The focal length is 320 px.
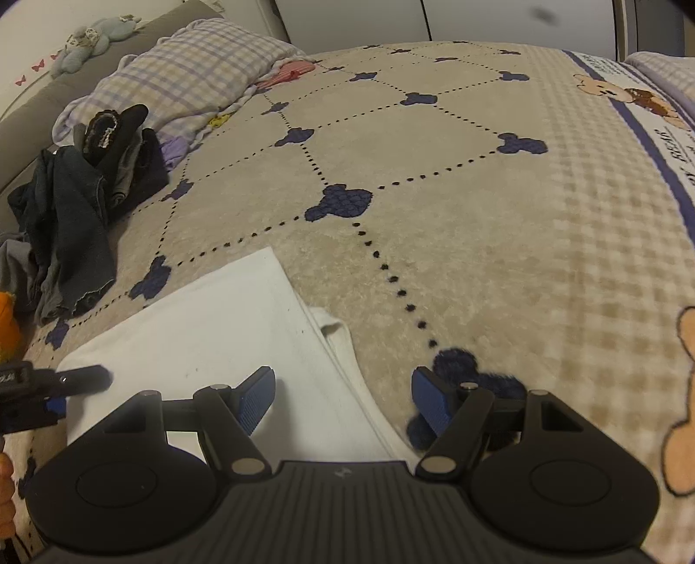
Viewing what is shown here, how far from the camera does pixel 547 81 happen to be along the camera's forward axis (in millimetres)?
398

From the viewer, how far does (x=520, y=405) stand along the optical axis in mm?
84

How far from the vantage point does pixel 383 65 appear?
0.62 metres

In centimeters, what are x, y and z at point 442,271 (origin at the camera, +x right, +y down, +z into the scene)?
(6.6, -1.5, 20.7)

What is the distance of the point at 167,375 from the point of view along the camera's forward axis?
181 millimetres

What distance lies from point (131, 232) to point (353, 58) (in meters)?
0.79

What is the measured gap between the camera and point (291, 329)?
0.607ft

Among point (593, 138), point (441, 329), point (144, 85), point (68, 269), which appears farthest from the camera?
point (144, 85)

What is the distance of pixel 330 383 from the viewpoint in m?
0.17

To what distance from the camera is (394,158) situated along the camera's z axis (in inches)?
12.68

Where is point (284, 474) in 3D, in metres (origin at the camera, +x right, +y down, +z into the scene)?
(-0.011, 0.033, 0.052)

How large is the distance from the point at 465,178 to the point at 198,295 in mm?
246

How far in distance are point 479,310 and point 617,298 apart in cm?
9.9

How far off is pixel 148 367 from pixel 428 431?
183mm

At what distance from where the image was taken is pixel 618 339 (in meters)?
0.14

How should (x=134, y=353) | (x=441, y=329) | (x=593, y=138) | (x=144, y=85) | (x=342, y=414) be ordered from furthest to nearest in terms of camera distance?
(x=144, y=85)
(x=593, y=138)
(x=134, y=353)
(x=441, y=329)
(x=342, y=414)

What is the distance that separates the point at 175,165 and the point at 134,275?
34.0 cm

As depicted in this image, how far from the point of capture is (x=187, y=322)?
196 millimetres

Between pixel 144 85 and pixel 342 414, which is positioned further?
pixel 144 85

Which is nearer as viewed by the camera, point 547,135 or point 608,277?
point 608,277

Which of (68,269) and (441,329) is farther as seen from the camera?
(68,269)

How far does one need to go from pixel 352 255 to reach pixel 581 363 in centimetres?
17.3

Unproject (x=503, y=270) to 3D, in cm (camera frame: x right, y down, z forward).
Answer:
(10.5, -1.6, 19.3)
